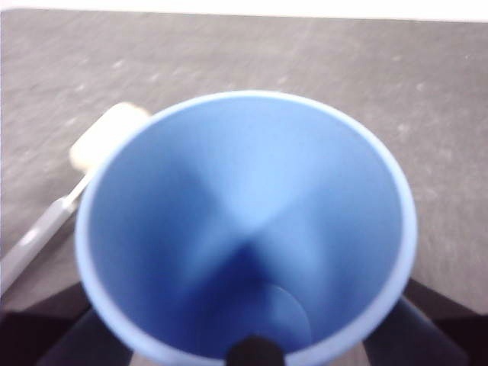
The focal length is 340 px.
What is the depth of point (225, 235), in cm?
13.3
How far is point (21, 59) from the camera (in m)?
0.563
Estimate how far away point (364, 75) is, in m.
0.434
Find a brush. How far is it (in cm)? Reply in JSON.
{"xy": [56, 216], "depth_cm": 28.7}
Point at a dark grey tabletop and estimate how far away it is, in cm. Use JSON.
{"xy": [366, 76], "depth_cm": 43.3}
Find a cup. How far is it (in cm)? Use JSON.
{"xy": [248, 229], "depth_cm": 13.4}
